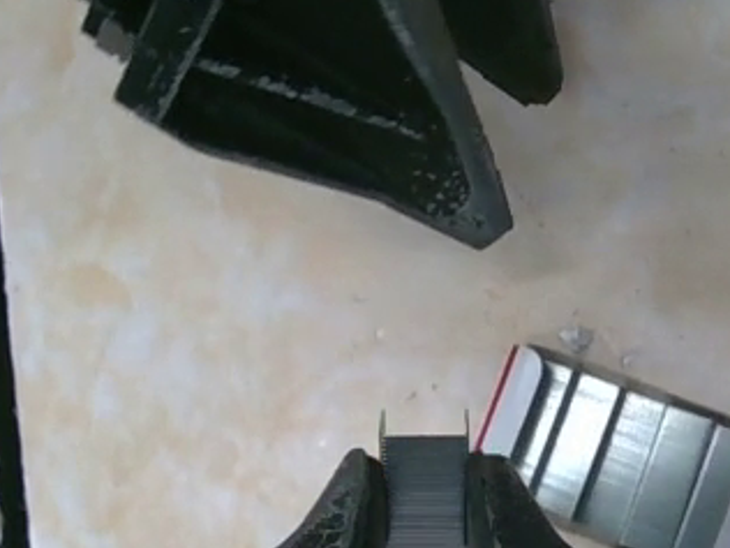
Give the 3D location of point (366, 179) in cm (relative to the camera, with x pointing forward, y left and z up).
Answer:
(22.1, -0.1, 2.0)

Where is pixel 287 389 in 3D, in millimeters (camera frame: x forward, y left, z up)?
(279, 21, -32)

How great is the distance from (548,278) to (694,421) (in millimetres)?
54

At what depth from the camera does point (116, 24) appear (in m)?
0.199

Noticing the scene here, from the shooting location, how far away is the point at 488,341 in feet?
0.870

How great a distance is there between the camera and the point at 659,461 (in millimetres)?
238

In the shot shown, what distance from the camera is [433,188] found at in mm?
218

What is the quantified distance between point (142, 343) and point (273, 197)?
5.7 centimetres

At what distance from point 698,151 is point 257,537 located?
0.516ft

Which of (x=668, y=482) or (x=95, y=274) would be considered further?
(x=95, y=274)

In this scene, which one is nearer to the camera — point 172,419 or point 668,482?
point 668,482

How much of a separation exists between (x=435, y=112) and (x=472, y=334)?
0.083m

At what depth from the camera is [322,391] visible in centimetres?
27.6

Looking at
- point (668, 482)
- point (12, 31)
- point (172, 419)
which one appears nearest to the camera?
point (668, 482)

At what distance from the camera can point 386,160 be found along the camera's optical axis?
0.216 metres

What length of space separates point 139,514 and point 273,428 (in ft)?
0.151

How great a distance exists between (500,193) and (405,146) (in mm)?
24

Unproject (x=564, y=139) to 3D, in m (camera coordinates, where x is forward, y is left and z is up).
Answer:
(0.270, -0.055, 0.036)

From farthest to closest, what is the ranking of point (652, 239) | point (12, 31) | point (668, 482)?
point (12, 31), point (652, 239), point (668, 482)

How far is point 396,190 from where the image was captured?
0.726 feet

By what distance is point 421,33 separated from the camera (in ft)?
0.603

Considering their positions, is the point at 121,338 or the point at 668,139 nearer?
the point at 668,139

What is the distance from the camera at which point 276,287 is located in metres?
0.286
